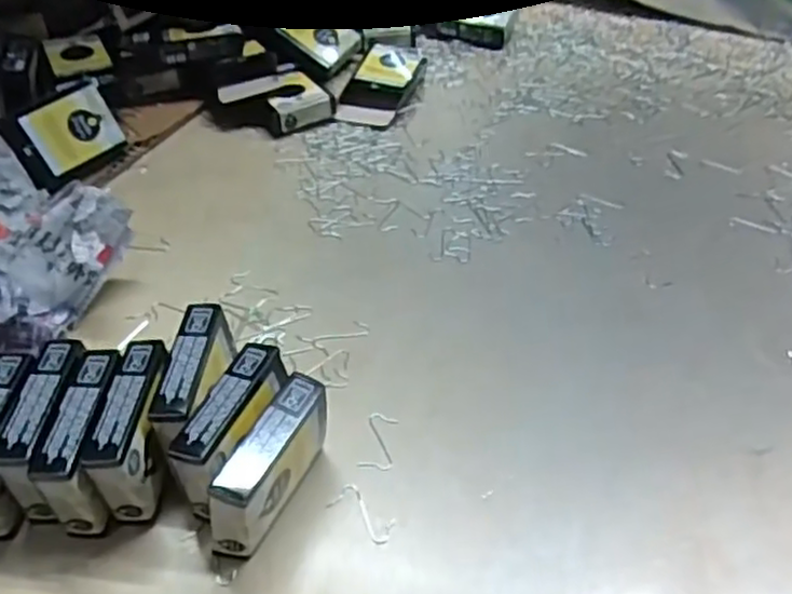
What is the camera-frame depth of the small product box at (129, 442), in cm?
37.7
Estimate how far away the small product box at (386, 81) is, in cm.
66.1
